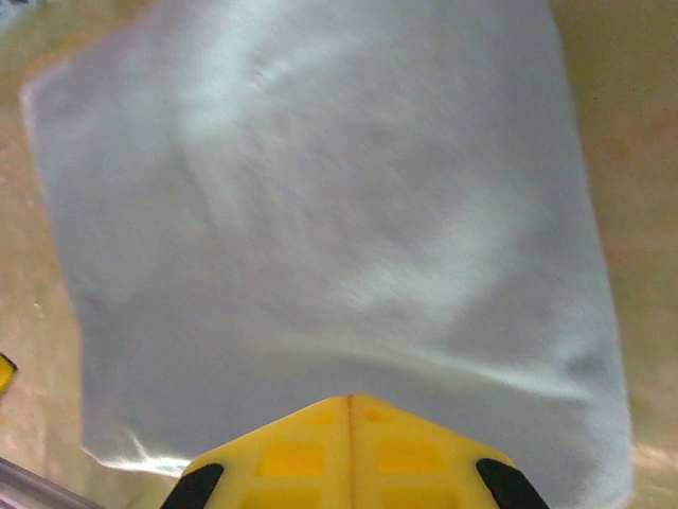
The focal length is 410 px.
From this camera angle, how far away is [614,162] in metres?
0.16

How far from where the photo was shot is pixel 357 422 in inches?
3.03

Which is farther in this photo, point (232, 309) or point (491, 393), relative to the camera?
point (232, 309)

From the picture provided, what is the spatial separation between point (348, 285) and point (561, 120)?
104 millimetres

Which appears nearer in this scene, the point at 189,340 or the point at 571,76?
the point at 571,76

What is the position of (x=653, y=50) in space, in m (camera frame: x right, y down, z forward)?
(0.116, -0.076, 0.152)

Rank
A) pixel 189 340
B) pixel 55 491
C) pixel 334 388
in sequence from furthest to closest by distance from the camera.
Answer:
1. pixel 55 491
2. pixel 189 340
3. pixel 334 388

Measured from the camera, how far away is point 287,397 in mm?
201

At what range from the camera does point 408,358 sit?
0.562 feet

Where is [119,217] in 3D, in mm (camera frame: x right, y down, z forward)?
(-131, -22, 241)

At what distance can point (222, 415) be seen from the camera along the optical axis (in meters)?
0.23

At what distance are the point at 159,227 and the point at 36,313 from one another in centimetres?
25.3

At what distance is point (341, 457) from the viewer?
0.213 feet

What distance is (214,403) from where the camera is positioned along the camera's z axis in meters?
0.23

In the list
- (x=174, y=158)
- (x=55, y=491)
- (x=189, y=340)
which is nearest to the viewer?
(x=174, y=158)

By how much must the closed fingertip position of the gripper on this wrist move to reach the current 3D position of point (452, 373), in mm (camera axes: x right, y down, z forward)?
(43, 11, 74)

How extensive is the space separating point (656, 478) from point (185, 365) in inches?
9.06

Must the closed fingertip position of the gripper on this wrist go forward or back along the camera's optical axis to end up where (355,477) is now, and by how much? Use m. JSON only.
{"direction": "back", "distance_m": 0.033}

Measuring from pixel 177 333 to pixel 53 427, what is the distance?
258 millimetres

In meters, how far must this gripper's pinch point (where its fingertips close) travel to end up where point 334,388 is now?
0.10

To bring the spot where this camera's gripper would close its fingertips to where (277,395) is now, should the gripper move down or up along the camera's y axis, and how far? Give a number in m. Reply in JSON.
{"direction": "down", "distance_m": 0.033}

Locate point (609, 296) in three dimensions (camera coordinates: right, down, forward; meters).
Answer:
(0.108, 0.017, 0.165)

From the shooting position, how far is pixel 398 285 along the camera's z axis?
0.17m

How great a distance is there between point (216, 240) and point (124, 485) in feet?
0.85

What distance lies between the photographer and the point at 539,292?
0.501ft

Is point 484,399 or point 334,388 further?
point 334,388

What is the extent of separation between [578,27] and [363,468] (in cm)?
18.3
